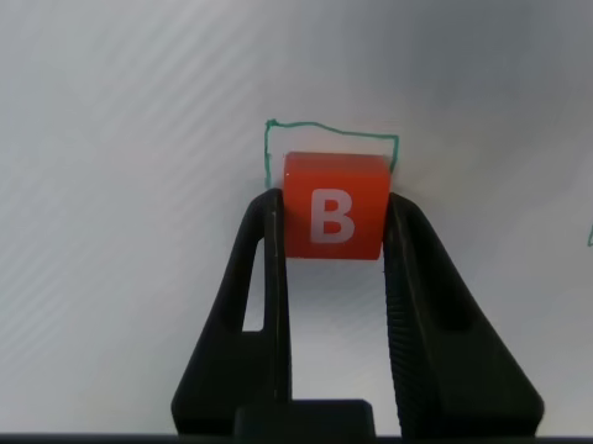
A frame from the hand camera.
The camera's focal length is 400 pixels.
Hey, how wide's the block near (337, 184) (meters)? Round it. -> 0.03
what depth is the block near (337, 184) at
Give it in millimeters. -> 110
